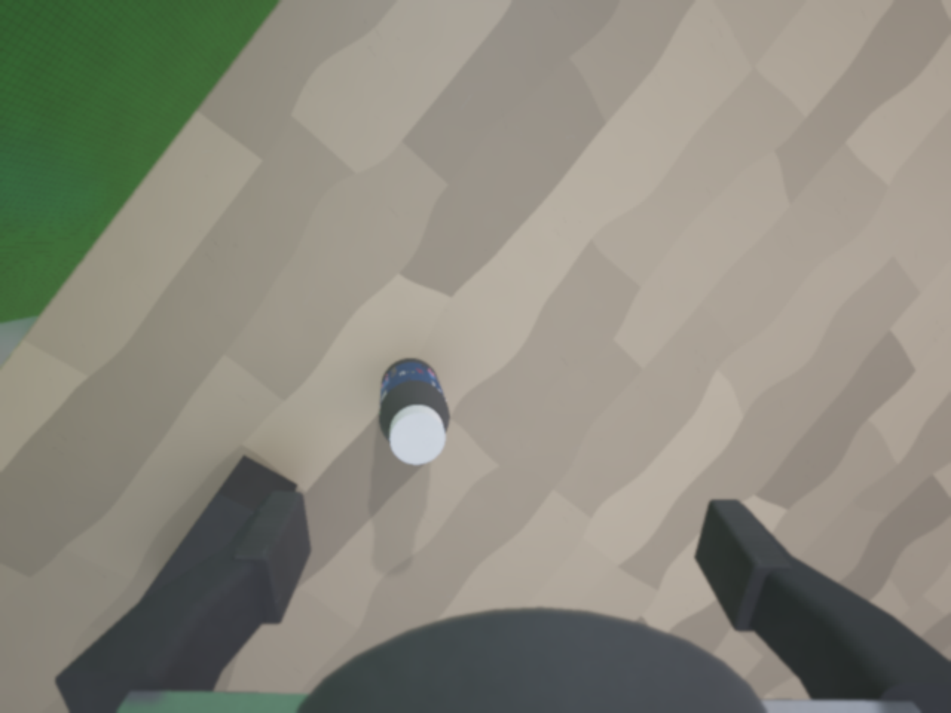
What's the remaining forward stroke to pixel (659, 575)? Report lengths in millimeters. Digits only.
229
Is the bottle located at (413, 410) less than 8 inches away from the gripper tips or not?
Yes.
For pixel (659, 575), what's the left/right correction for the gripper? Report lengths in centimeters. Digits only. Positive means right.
16.5
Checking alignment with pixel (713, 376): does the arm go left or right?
right
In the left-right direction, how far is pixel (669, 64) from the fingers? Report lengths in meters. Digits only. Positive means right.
0.131
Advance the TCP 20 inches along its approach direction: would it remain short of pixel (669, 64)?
No.
